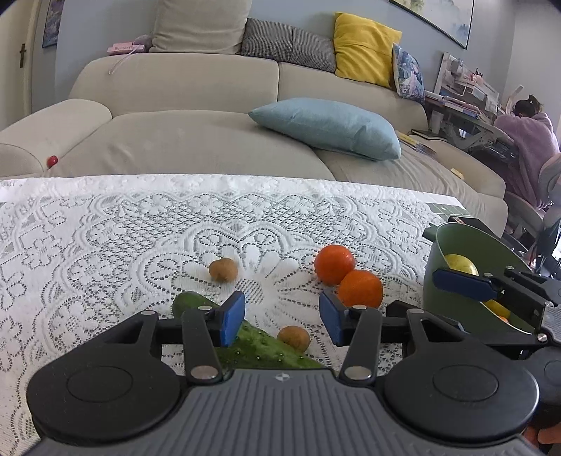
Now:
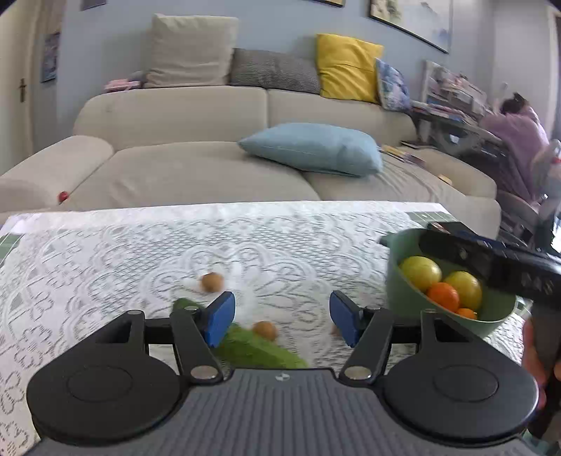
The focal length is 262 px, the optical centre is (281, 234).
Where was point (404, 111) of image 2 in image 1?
[417, 100]
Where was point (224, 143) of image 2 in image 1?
[233, 114]
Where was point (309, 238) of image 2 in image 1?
[332, 222]
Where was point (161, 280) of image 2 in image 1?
[158, 264]
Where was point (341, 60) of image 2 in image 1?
[359, 40]
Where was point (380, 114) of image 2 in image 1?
[394, 100]
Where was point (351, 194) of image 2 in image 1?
[368, 178]
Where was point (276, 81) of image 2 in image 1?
[290, 55]
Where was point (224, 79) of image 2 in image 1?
[234, 49]
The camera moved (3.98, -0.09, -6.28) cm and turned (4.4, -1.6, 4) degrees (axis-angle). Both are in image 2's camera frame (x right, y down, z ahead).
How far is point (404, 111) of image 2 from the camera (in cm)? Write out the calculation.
In image 1: (417, 100)
Lens distortion: too large to triangulate
Depth by eye: about 138.1 cm
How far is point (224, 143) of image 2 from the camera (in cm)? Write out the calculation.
In image 1: (233, 114)
Lens distortion: too large to triangulate
Depth by eye: about 95.5 cm
